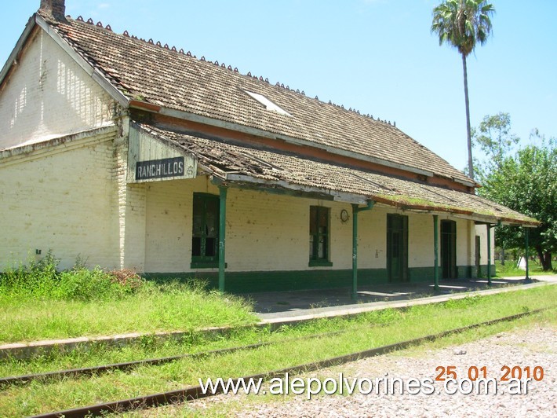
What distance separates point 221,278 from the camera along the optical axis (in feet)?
34.9

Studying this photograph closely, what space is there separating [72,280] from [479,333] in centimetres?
749

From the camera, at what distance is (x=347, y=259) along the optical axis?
17797 mm

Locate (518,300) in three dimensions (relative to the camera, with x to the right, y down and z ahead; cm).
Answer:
(657, 250, 1514)

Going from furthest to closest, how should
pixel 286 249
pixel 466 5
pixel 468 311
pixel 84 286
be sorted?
pixel 466 5
pixel 286 249
pixel 468 311
pixel 84 286

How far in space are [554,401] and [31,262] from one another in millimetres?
9222

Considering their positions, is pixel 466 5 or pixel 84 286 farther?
pixel 466 5

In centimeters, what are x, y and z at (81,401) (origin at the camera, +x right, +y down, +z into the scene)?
(-188, 184, 530)

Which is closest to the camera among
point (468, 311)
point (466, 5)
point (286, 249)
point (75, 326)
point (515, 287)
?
point (75, 326)

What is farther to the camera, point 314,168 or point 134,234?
point 314,168

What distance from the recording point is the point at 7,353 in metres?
6.55

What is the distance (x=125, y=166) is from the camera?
12078 mm

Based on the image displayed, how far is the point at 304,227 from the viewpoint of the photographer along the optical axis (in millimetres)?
16219

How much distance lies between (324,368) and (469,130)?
31.7 meters

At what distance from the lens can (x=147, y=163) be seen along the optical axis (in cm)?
1150

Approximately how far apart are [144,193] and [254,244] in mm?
3570

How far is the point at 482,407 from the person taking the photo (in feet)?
18.0

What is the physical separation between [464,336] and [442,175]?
15.2 m

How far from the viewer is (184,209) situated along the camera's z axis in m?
13.1

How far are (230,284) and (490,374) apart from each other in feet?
26.5

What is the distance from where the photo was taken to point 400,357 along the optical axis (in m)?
7.75

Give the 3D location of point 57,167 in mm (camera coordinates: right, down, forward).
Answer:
(-4534, -846, 11344)
